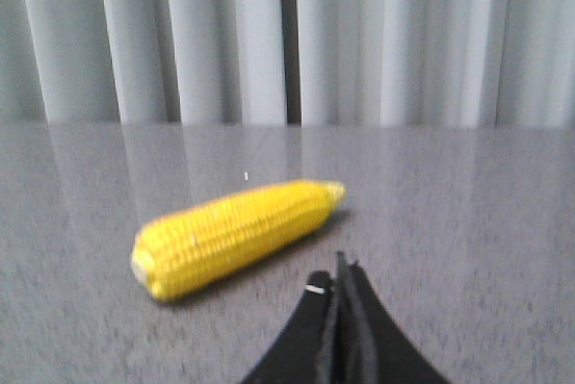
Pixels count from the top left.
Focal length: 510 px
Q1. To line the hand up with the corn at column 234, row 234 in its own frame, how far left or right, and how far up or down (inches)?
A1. left: 2.7 in, down: 3.6 in

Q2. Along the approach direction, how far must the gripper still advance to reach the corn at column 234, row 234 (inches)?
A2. 8.1 in

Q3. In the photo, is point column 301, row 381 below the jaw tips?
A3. yes

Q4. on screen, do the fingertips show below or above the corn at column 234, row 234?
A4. below

